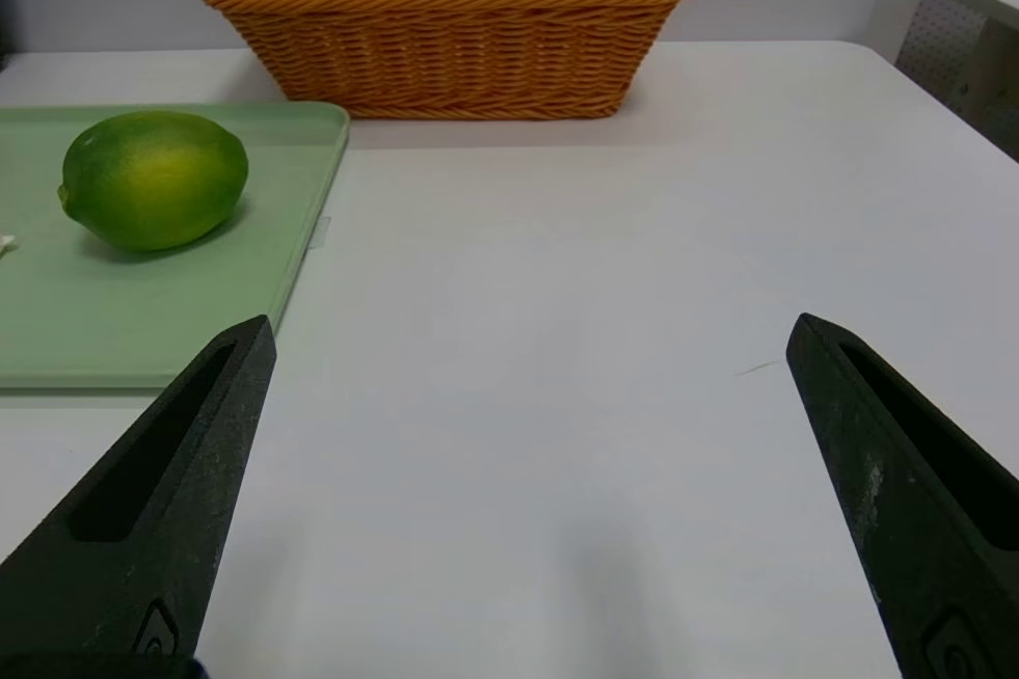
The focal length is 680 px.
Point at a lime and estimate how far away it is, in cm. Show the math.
Position in the image: (154, 162)
Opposite edges: (153, 110), (153, 249)
Size in pixels = 249 − 110 = 139 px
Physical size ≈ 6.3 cm
Distance = focal length × physical size ÷ size in pixels = 680 × 6.3 ÷ 139 = 30.8 cm
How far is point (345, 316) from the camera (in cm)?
30.1
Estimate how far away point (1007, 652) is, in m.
0.066
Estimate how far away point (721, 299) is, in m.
0.305
